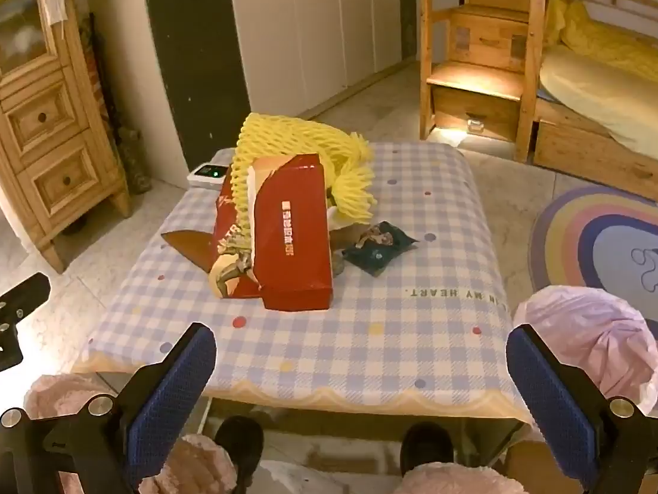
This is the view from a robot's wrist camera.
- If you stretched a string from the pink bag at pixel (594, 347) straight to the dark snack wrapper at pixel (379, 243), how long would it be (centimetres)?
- 47.2cm
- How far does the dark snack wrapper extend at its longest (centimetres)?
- 6.8cm
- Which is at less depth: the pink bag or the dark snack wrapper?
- the dark snack wrapper
